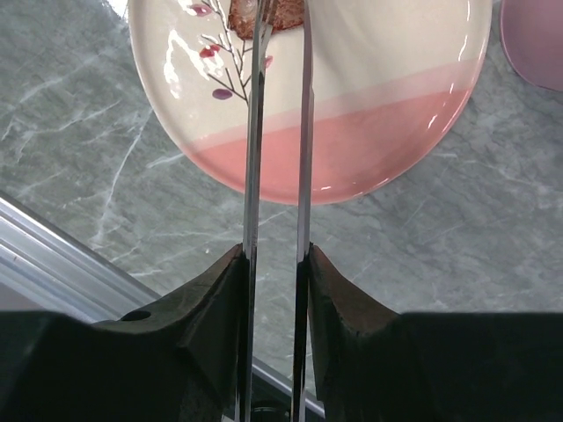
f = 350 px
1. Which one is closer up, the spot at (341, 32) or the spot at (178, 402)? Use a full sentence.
Looking at the spot at (341, 32) and the spot at (178, 402), the camera sits closer to the spot at (178, 402).
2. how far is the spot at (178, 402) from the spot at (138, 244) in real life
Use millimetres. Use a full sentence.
The vector from the spot at (138, 244) to the spot at (178, 402) has a length of 254 mm.
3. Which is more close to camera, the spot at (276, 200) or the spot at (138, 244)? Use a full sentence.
Between the spot at (276, 200) and the spot at (138, 244), the one that comes first in depth is the spot at (276, 200).
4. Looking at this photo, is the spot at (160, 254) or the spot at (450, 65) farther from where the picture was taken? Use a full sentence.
Comparing the spot at (450, 65) and the spot at (160, 254), the more distant object is the spot at (160, 254).
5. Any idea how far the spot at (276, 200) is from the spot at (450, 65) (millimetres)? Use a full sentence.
The direct distance between the spot at (276, 200) and the spot at (450, 65) works out to 141 mm.
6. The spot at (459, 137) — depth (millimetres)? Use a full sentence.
From the lens, the spot at (459, 137) is about 236 mm away.
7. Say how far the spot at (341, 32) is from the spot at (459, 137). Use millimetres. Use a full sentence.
Going straight from the spot at (341, 32) to the spot at (459, 137) covers 107 mm.
